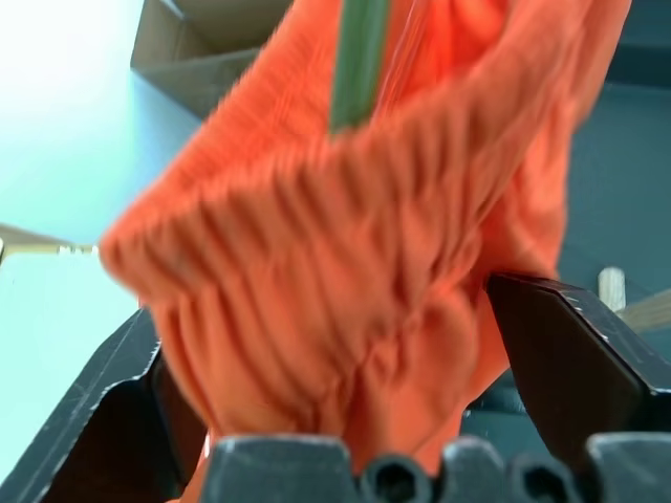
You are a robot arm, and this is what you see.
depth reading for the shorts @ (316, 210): 57 mm
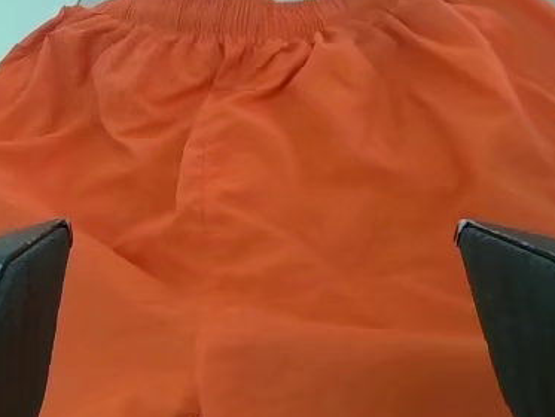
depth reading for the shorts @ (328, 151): 298 mm
